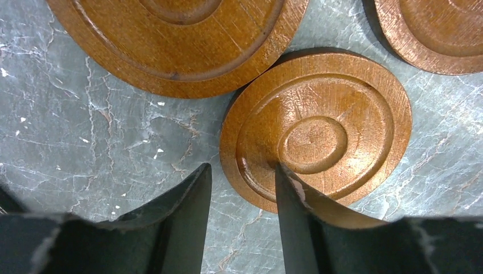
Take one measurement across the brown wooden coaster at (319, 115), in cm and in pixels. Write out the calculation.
True size: about 10.6 cm
Edges: (221, 139), (411, 121)
Size in the image = sqrt((411 - 221)^2 + (139 - 121)^2) = 191 px
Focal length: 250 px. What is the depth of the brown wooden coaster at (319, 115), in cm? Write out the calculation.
Depth = focal length * true size / size in the image = 250 * 10.6 / 191 = 13.9 cm
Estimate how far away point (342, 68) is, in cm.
11.7
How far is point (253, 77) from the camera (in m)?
0.118
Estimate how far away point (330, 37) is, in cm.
12.0
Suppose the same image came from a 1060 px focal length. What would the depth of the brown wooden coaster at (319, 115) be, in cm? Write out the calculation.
Depth = focal length * true size / size in the image = 1060 * 10.6 / 191 = 58.8 cm
